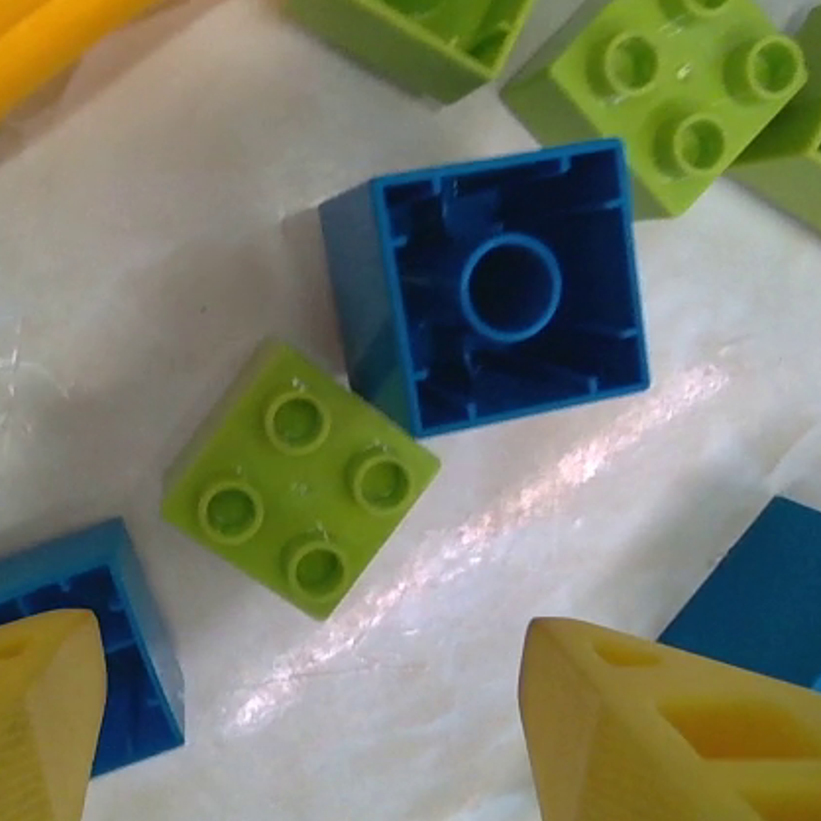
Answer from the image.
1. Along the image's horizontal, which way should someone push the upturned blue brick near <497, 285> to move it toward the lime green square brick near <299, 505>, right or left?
left
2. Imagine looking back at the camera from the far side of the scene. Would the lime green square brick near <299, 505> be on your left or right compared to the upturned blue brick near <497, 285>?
right
